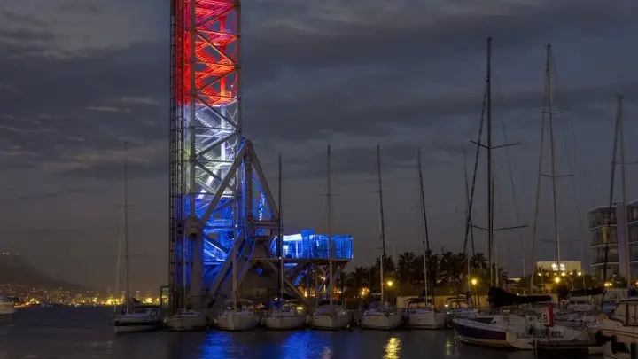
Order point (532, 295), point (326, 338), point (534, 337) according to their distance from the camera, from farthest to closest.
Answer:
point (326, 338) → point (532, 295) → point (534, 337)

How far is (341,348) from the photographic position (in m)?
59.6

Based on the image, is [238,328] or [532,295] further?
[238,328]

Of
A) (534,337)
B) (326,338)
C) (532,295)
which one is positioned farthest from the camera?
(326,338)

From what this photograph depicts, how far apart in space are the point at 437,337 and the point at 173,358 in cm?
2358

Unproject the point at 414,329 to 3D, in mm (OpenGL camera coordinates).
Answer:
(8808, -13847, -77812)

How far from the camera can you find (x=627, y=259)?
58.9m

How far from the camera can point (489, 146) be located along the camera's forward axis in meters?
59.4

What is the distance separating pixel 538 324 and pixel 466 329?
7369 millimetres

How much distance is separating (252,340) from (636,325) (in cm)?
3900

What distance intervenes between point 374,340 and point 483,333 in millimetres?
14656

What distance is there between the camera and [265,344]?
65.0 metres

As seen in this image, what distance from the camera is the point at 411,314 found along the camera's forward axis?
3086 inches

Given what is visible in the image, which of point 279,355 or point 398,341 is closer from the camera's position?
point 279,355

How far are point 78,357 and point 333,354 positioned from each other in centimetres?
1840

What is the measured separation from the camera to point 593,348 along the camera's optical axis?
46531 mm

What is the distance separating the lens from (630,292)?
44875 millimetres

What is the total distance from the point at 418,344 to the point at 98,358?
22.9m

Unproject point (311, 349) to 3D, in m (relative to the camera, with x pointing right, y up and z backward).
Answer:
(-0.53, -12.06, -59.66)

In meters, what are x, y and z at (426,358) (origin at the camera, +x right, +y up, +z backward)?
(6.63, -11.02, -51.81)

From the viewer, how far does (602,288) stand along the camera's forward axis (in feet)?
200

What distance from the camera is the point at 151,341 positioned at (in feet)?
231

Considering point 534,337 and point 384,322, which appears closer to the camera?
point 534,337
